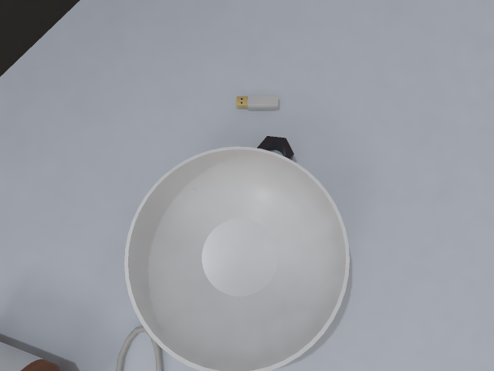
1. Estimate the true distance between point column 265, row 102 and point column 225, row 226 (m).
0.137 meters
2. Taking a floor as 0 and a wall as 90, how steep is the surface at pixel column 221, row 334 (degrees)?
43°
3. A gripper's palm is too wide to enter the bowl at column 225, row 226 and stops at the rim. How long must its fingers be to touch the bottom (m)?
0.056 meters
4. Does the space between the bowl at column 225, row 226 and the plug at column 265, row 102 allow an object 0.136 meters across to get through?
No
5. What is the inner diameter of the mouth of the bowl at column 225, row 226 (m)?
0.156 meters
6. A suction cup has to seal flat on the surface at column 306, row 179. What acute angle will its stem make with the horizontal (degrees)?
6°
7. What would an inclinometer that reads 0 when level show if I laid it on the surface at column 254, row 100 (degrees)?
1°
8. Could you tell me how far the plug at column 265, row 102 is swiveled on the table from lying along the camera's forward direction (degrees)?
85°
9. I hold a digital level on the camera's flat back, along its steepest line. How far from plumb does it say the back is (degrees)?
70°
